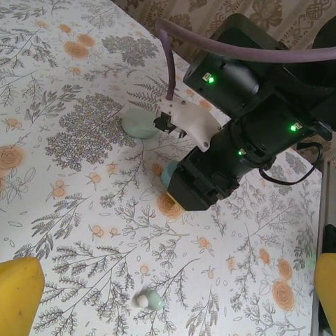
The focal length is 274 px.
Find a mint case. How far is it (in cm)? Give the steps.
Position in the image: (139, 124)
Edge pixels: (139, 108), (139, 138)
Size in pixels = 138 - 108 = 30 px
Real size ~ 4.5 cm
Distance from the camera = focal length * real size / size in pixels = 274 * 4.5 / 30 = 41.1 cm
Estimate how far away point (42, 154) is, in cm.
32.3
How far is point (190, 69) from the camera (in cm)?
24.5
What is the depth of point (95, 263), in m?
0.284
